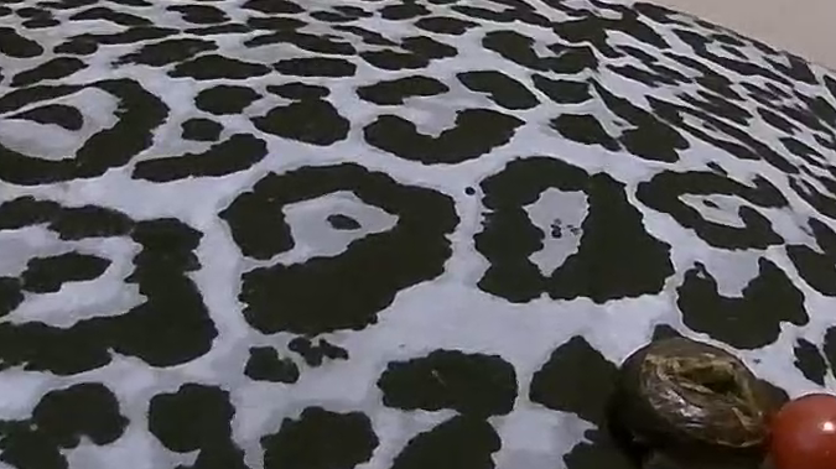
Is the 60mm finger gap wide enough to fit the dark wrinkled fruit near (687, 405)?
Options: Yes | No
Yes
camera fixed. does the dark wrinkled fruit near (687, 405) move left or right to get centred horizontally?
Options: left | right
left
